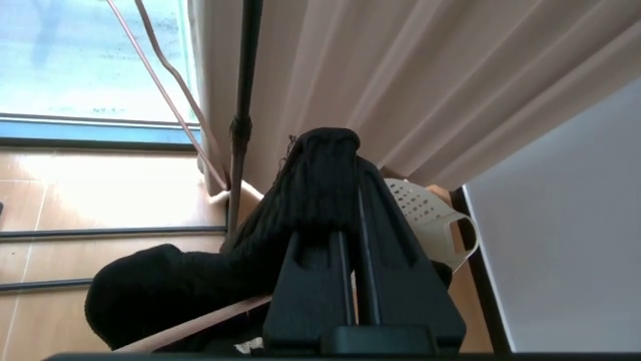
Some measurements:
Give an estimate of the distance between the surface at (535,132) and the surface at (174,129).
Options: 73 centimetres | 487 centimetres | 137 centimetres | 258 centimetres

137 centimetres

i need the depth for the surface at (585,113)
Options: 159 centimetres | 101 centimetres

101 centimetres

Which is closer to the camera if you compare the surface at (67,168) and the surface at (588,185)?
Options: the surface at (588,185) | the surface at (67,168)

the surface at (588,185)

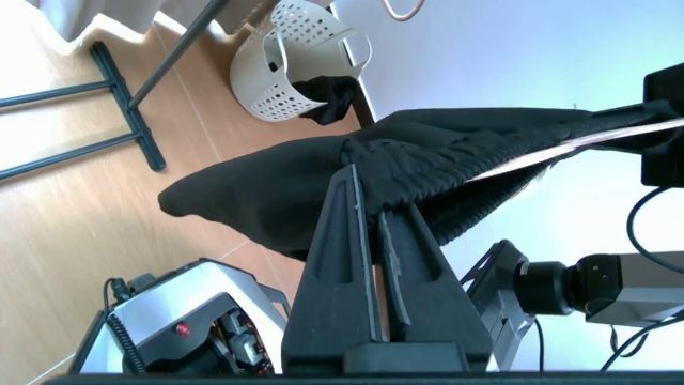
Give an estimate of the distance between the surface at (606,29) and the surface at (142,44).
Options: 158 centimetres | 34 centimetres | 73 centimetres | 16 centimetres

158 centimetres

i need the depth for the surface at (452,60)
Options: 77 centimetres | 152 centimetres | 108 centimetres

152 centimetres

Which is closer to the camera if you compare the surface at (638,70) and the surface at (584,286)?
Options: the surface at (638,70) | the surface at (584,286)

the surface at (584,286)

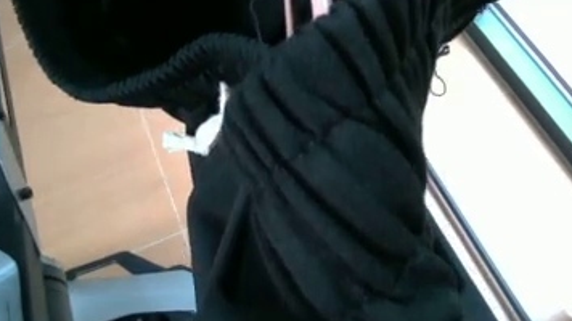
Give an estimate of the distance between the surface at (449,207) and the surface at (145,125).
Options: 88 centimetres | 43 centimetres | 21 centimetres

88 centimetres

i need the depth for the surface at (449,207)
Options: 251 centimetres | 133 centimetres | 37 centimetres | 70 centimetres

133 centimetres

